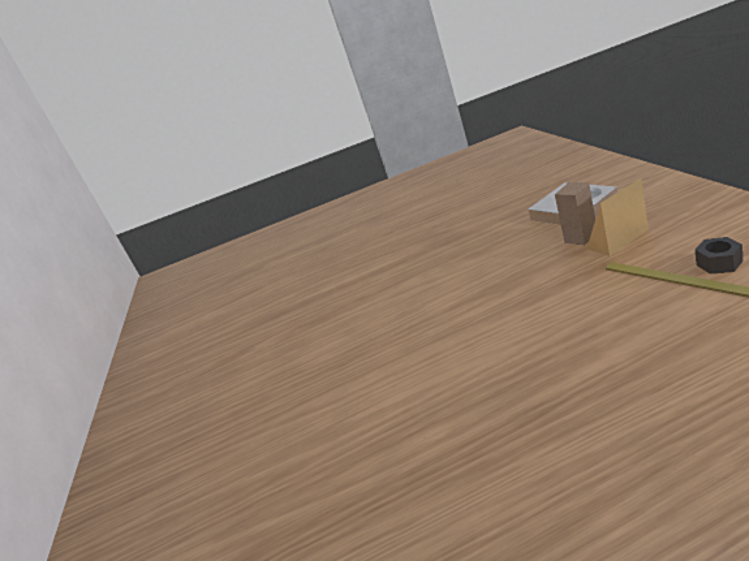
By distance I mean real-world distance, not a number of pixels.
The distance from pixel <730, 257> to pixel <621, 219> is 13.1 centimetres.
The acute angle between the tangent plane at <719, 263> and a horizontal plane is 89 degrees.
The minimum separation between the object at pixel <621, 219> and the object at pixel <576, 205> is 0.8 centimetres.
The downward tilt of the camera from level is 26 degrees.
